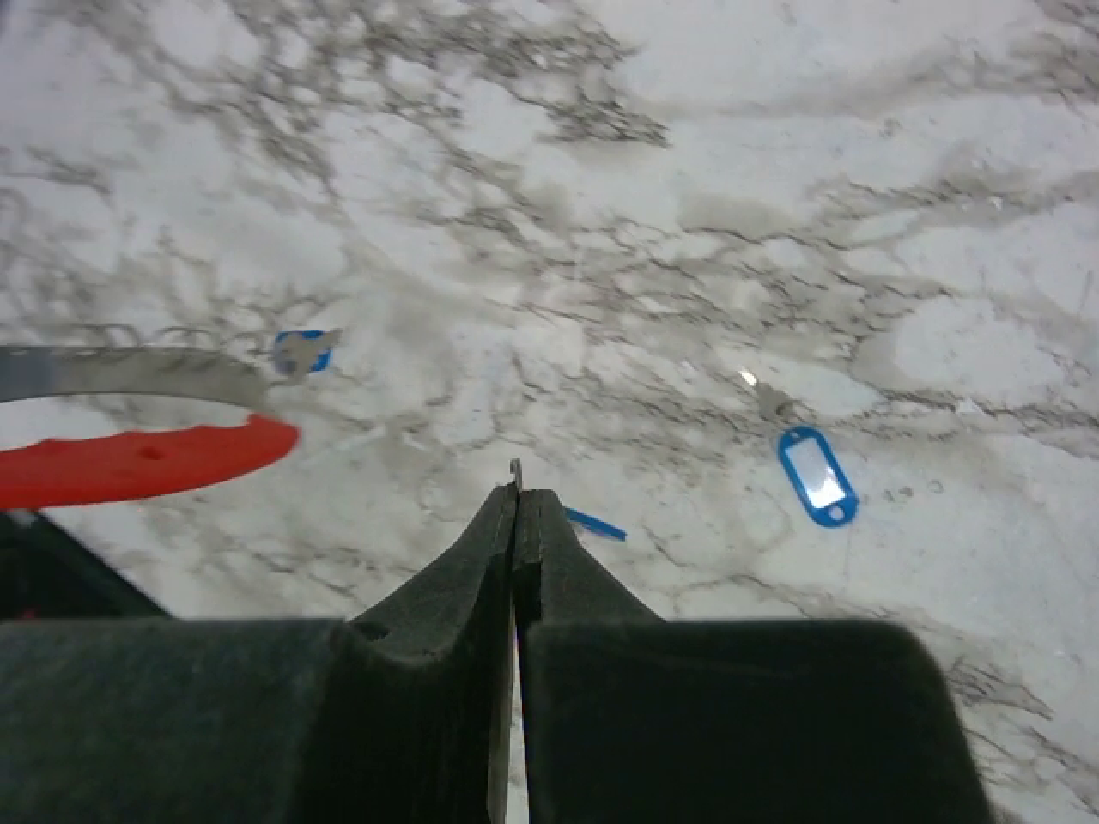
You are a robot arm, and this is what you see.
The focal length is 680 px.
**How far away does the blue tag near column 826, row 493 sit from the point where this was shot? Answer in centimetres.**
30.6

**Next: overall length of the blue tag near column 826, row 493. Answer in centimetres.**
4.8

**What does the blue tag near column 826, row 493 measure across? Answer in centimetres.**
2.1

